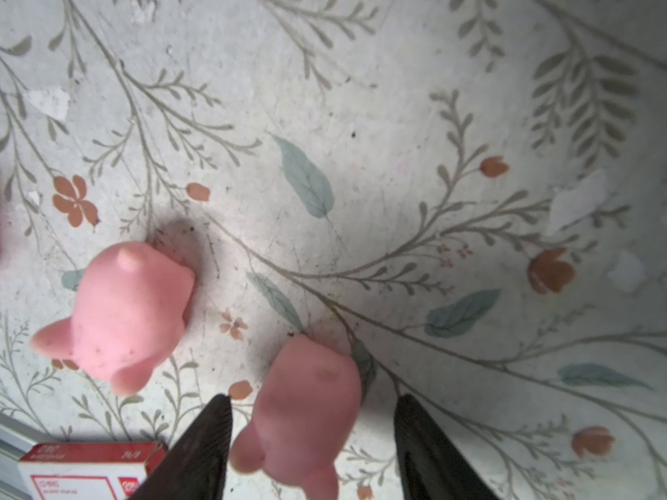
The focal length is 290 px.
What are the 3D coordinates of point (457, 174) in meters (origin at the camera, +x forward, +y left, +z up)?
(0.083, -0.033, 0.019)

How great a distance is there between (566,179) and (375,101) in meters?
0.053

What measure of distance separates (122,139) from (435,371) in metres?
0.124

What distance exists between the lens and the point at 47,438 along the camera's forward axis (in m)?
0.135

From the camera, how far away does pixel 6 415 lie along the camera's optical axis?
5.30 inches

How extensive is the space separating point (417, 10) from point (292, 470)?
0.388ft

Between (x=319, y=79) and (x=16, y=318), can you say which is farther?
(x=16, y=318)

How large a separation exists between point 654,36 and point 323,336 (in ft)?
0.359

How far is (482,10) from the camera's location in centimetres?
7.2

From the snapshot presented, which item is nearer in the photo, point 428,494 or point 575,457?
point 428,494

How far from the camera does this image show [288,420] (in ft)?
0.267

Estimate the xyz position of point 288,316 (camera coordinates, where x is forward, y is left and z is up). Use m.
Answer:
(0.101, 0.016, -0.021)

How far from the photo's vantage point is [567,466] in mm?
104

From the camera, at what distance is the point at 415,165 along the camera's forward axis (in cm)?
8.3

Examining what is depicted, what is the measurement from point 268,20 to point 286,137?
0.028 metres

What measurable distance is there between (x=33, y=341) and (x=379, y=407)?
108 millimetres

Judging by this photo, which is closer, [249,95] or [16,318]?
[249,95]

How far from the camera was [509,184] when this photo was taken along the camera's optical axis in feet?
0.269

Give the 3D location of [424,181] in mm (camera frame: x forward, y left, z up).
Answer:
(84, -25, 18)

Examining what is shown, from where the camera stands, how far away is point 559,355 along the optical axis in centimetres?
9.4

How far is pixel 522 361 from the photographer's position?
9.6 centimetres
